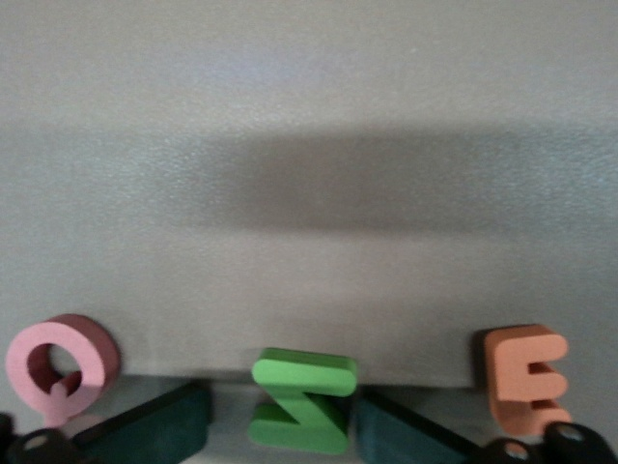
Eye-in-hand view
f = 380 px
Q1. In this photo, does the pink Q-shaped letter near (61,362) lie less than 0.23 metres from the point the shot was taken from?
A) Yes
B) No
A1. A

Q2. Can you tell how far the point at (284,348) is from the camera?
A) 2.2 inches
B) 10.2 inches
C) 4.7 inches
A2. C

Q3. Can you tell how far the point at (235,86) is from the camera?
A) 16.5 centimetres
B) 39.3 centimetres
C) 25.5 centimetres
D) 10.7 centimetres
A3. D

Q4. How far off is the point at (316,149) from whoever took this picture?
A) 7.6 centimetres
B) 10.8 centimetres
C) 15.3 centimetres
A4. B

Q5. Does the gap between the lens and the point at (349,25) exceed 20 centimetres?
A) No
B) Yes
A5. A

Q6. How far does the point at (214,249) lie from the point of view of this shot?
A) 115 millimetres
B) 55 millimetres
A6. A

